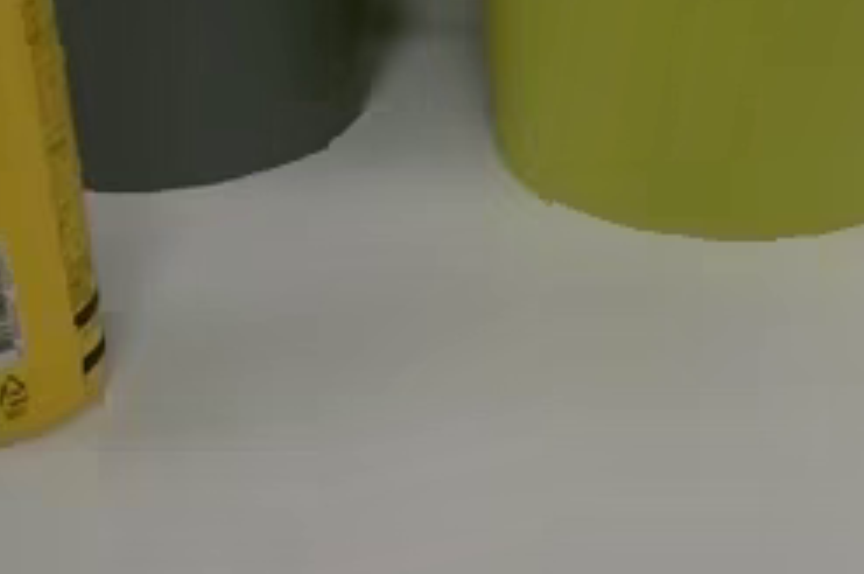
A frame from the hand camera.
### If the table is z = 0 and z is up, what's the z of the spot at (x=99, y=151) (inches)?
0.6

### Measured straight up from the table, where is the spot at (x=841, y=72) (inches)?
2.3

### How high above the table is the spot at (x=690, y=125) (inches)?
1.5

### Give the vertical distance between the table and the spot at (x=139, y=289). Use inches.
0.0

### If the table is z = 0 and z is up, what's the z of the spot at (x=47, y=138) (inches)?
3.0

